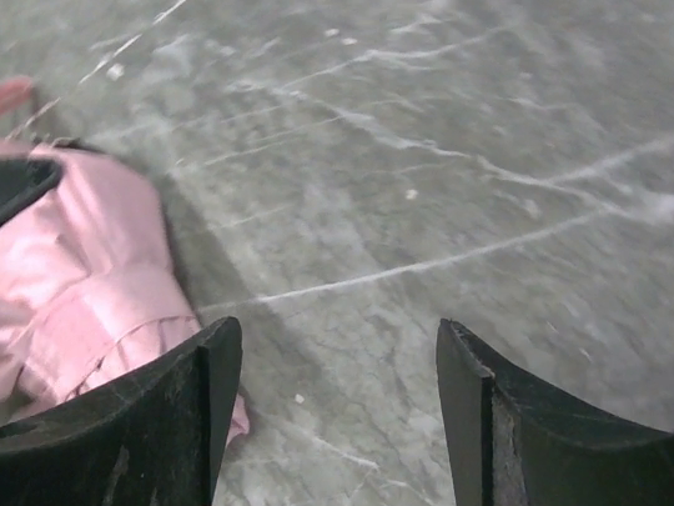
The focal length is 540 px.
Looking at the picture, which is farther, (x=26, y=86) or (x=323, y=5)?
(x=26, y=86)

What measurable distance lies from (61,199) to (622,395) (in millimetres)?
253

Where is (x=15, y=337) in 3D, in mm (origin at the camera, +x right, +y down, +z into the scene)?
(-126, 33, 215)

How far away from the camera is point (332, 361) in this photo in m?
0.251

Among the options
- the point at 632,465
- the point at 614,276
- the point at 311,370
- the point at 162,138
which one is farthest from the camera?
the point at 162,138

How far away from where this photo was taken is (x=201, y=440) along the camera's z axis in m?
0.113

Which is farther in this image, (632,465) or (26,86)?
(26,86)

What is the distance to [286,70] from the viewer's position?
0.277 meters

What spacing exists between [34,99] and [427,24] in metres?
0.222

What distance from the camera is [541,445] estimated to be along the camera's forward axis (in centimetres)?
6.3

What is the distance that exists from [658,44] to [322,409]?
0.223 m

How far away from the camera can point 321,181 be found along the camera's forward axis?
264 millimetres

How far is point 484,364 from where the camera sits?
10.3 cm

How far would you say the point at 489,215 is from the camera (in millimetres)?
243

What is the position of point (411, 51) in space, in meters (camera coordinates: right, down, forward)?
(0.036, -0.097, 0.262)

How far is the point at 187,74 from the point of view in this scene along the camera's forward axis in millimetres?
291

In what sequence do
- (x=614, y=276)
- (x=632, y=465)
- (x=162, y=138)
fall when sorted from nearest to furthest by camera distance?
(x=632, y=465), (x=614, y=276), (x=162, y=138)

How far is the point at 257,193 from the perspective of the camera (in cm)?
27.2

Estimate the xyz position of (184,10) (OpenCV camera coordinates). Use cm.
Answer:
(-8.2, -13.0, 29.7)

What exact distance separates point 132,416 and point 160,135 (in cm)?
23.3

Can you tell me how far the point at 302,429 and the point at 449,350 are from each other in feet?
0.480

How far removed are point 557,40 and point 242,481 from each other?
0.825ft

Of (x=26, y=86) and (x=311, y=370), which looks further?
(x=26, y=86)
